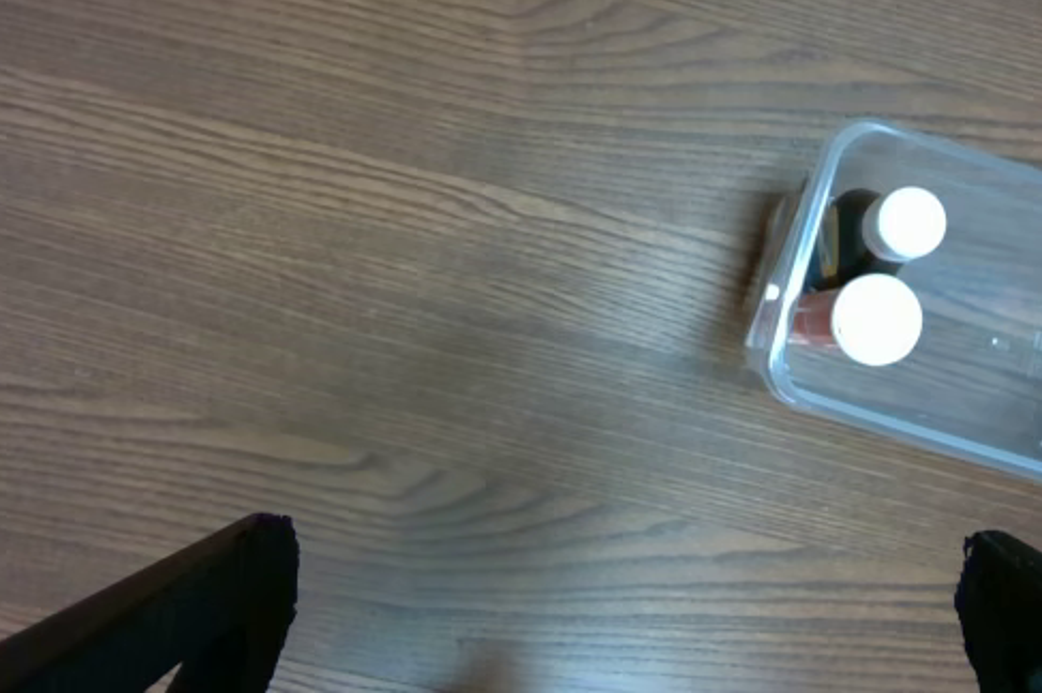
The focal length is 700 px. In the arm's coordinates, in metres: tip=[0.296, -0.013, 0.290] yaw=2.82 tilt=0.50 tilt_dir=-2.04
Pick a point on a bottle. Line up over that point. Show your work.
Bottle: pixel (882, 229)
Going straight down, the gripper lands at: (580, 390)
Error right in the image ≈ 0.122 m
Error up in the image ≈ 0.077 m
Image right, in the arm's axes = (cos(yaw), sin(yaw)) = (cos(2.82), sin(2.82)) = (-0.949, 0.316)
Image up, in the arm's axes = (-sin(yaw), cos(yaw)) = (-0.316, -0.949)
Move = error right × image right + error up × image up = 0.122 × (-0.949, 0.316) + 0.077 × (-0.316, -0.949) = (-0.140, -0.035) m
New position = tip + move = (0.296, -0.013) + (-0.140, -0.035) = (0.156, -0.048) m
Distance to move = √((-0.140)² + (-0.035)²) = 0.144 m
Already lined up (within 0.02 m)? 0.144 ≥ 0.02, so no
